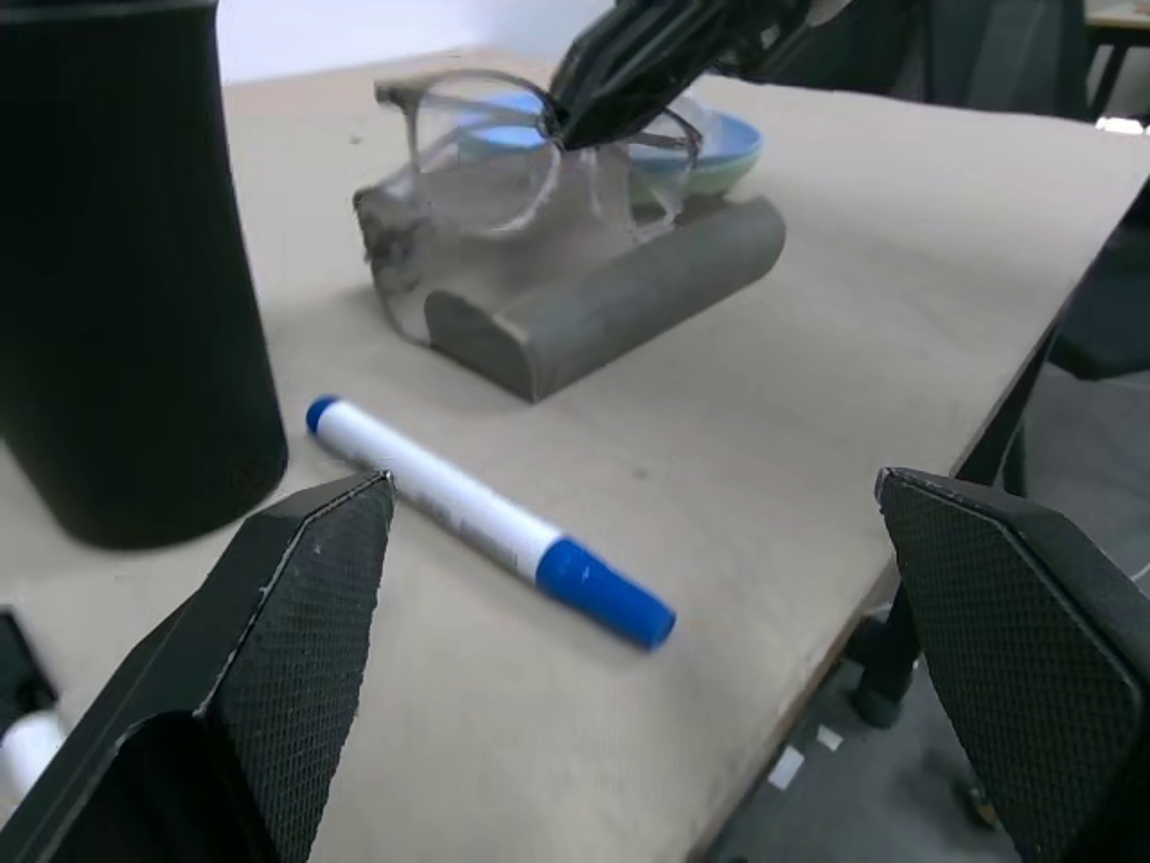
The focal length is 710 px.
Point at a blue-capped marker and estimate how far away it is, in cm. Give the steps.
Position in the image: (480, 516)
Edge pixels: (474, 546), (503, 498)
Apparent span = √((503 - 474)² + (546 - 498)²) = 56 px
Real span ≈ 1.3 cm
Distance from the camera = focal length · real span / apparent span = 710 · 1.3 / 56 = 16.5 cm
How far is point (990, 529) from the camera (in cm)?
7.5
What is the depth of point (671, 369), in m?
0.24
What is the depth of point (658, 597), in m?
0.15
